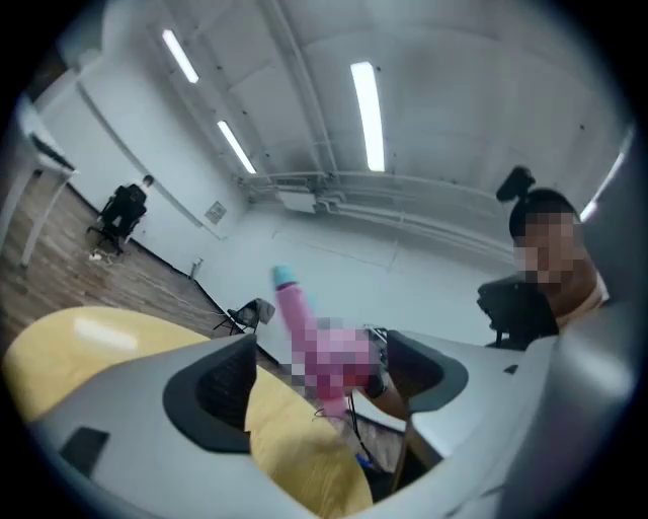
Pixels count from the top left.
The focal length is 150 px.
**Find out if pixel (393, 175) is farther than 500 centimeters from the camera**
no

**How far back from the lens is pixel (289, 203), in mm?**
4627 millimeters

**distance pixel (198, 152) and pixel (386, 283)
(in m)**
7.040 meters

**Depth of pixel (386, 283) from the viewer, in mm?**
3147 millimeters

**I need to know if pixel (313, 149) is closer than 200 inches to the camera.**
yes

